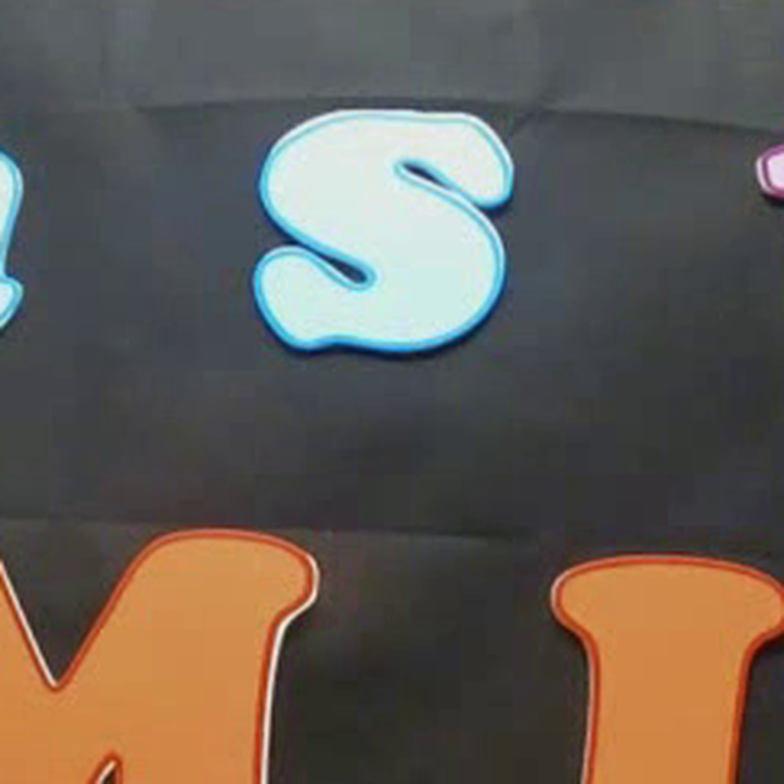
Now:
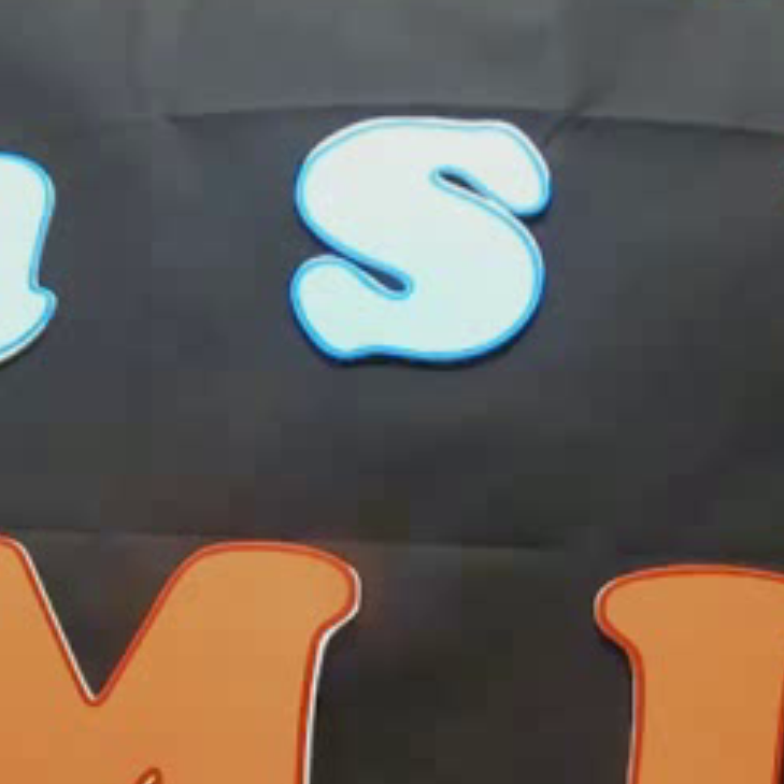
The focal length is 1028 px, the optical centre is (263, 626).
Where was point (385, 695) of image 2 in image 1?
[344, 684]
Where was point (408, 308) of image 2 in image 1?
[369, 299]
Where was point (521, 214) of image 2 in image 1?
[483, 206]
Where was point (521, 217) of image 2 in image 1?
[483, 210]
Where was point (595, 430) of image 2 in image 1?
[554, 422]
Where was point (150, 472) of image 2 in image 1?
[112, 461]
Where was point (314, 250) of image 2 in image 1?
[277, 241]
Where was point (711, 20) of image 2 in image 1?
[682, 14]
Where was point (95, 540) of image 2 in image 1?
[57, 527]
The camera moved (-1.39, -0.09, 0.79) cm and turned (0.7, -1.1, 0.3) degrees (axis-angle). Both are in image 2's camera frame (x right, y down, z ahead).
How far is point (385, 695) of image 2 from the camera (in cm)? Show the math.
Match in image 1: (344, 684)
Lens distortion: too large to triangulate
Depth by eye ≈ 66.0 cm
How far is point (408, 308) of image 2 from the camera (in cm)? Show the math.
Match in image 1: (369, 299)
Lens distortion: too large to triangulate
Depth by eye ≈ 68.8 cm
